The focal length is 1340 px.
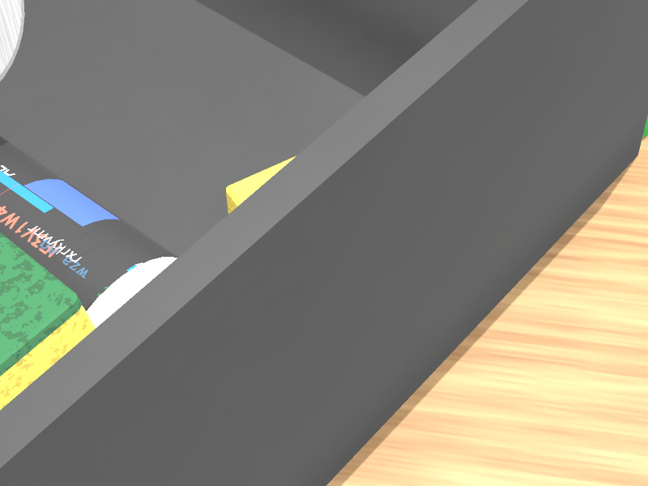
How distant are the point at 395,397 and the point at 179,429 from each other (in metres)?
0.152

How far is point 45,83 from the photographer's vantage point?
2.145 feet

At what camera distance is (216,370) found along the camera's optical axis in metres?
0.390

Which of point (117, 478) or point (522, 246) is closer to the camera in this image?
point (117, 478)

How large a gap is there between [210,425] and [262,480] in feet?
0.205

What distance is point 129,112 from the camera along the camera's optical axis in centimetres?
64.0

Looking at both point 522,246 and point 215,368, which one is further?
point 522,246

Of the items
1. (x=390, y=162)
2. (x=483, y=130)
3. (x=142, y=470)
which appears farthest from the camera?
(x=483, y=130)

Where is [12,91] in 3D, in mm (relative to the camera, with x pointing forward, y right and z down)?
(650, -151, -73)

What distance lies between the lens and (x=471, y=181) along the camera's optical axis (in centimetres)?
47.3

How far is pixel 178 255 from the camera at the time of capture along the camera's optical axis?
58.3 cm

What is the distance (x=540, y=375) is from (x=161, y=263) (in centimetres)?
16.4

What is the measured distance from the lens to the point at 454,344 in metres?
0.550

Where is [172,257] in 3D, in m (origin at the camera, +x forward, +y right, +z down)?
(0.500, -0.056, 0.005)

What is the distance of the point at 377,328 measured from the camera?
473 mm

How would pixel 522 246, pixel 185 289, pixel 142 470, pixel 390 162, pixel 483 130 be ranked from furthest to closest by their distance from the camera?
pixel 522 246
pixel 483 130
pixel 390 162
pixel 142 470
pixel 185 289

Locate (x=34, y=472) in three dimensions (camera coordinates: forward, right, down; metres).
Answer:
(0.338, -0.073, 0.058)

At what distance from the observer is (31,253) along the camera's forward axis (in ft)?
1.599

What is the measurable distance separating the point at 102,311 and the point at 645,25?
0.244 meters

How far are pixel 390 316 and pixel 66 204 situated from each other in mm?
131

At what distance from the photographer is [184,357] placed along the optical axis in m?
0.370

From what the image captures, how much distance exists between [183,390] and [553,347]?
219 mm

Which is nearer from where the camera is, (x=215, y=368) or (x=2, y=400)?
(x=215, y=368)
